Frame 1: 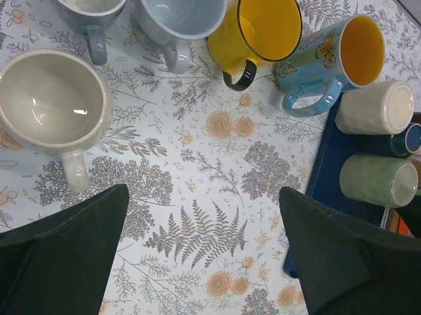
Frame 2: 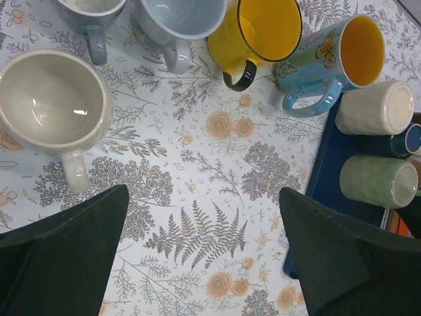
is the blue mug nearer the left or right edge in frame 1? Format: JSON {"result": "right"}
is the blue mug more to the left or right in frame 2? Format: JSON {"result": "right"}
